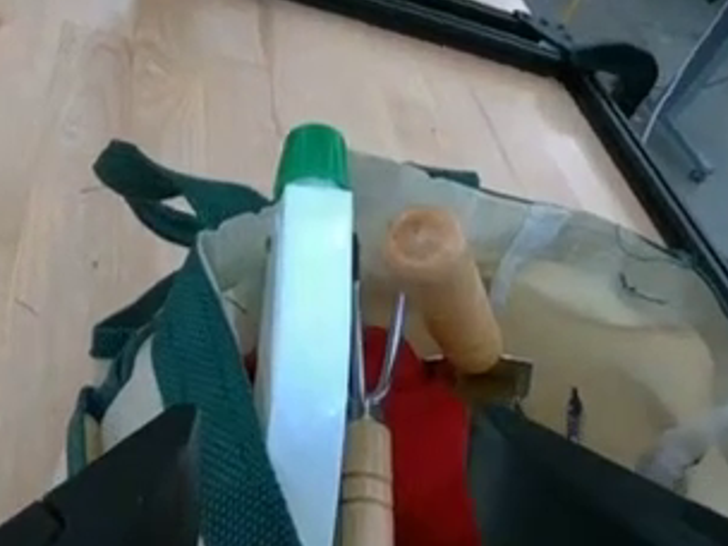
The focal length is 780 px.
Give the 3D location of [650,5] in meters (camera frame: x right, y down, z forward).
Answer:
(1.465, -1.388, 4.318)

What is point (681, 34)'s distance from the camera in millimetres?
4141

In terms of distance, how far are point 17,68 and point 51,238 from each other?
144 mm

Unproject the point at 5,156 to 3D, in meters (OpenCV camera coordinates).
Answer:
(-0.184, -0.060, 0.378)

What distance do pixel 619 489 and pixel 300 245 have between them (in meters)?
0.081

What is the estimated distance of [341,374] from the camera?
0.462 feet

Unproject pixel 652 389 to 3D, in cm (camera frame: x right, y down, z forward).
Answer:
(7.7, 3.2, 22.3)

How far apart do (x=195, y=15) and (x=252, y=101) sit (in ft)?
0.348

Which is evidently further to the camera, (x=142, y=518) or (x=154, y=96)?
(x=154, y=96)

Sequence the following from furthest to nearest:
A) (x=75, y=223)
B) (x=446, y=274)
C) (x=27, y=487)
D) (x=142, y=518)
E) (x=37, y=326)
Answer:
1. (x=75, y=223)
2. (x=37, y=326)
3. (x=27, y=487)
4. (x=446, y=274)
5. (x=142, y=518)

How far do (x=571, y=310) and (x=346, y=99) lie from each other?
0.371 meters

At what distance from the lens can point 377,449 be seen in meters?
0.175

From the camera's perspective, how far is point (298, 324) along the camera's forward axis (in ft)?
0.464

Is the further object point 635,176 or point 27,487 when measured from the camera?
point 635,176

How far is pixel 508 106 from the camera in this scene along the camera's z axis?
26.39 inches

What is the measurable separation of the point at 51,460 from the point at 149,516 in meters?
0.227

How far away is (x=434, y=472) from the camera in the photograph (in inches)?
8.21

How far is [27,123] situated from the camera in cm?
40.3

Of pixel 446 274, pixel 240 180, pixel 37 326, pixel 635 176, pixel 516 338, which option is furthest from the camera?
pixel 635 176

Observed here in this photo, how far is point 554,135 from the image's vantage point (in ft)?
2.182

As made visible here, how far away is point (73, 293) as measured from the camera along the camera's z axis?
1.094ft

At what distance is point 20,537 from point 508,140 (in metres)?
0.593
